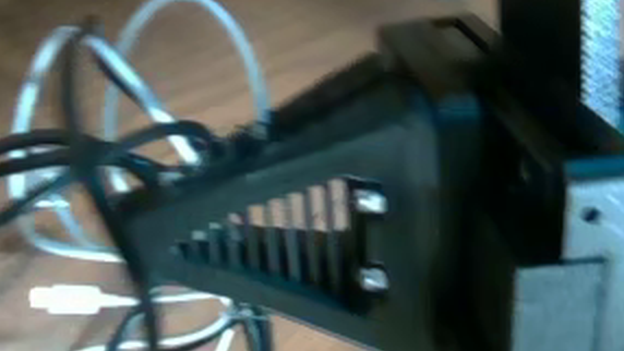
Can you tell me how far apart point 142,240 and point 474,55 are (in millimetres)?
88

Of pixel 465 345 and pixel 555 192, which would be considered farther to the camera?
pixel 465 345

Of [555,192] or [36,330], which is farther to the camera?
[36,330]

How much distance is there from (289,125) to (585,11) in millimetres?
63

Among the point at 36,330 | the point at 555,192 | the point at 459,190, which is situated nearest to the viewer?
the point at 555,192

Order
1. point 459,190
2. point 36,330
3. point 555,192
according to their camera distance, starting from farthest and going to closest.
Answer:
point 36,330, point 459,190, point 555,192

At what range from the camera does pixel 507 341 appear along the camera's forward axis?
0.468ft

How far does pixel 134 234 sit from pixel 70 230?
5.17 inches

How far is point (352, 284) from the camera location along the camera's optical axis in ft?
0.554

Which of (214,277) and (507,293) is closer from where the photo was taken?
(507,293)

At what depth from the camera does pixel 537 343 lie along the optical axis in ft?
0.460

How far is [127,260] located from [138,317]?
0.141 metres

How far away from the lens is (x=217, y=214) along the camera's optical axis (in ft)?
0.534

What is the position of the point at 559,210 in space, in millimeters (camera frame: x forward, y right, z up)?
(132, 42, -6)

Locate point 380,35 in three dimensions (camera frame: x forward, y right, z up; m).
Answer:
(0.193, 0.017, 0.037)

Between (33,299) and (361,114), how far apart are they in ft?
0.598

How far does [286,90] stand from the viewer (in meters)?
0.376

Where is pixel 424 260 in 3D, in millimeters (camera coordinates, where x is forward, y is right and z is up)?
(158, 23, -18)

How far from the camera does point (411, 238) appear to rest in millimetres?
156

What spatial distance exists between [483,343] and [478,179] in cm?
3.3

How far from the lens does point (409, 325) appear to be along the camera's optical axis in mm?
165

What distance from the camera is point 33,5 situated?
27.7cm

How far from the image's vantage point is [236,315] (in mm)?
344
